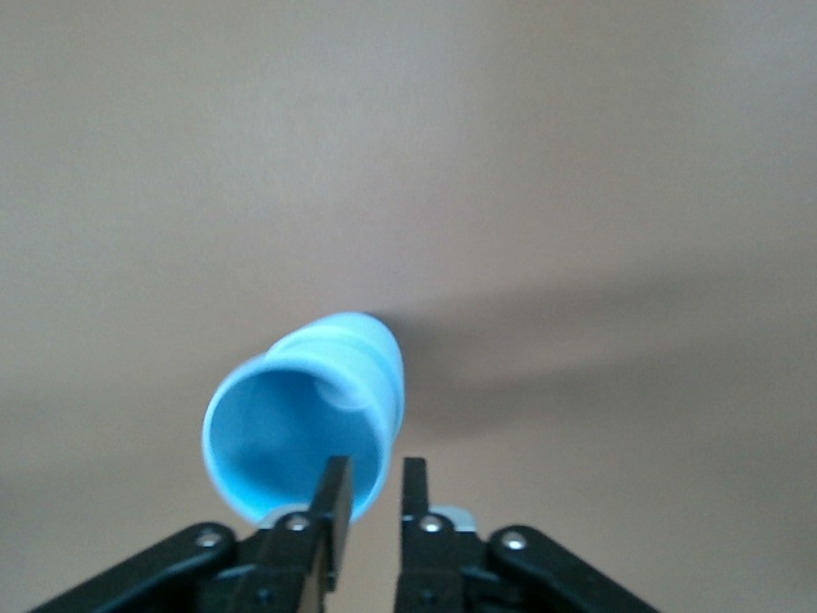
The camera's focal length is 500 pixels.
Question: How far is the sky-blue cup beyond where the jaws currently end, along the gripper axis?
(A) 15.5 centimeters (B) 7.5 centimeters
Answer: A

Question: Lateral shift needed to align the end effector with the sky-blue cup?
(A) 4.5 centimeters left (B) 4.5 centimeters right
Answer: A

